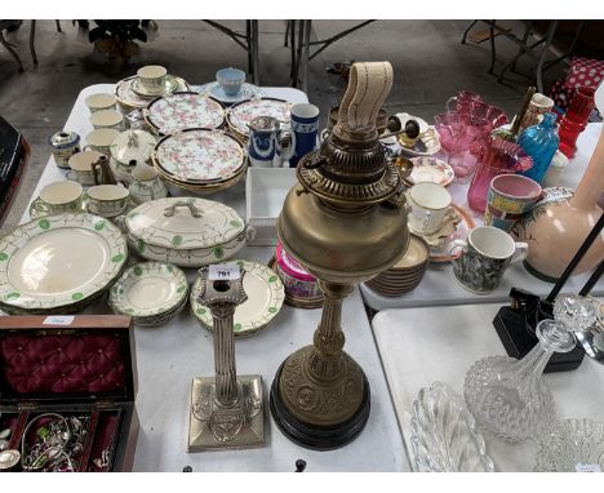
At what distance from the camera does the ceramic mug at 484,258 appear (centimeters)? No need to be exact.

129 centimeters or so.

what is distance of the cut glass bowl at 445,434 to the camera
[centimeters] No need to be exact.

Close to 110 centimeters.

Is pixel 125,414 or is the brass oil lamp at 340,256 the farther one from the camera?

Pixel 125,414 is deeper.

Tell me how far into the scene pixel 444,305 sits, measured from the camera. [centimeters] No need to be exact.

Close to 133 centimeters.

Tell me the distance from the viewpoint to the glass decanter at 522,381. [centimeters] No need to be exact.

113 centimeters or so.

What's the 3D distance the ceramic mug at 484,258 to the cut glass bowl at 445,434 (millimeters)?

I'd say 318 millimeters.

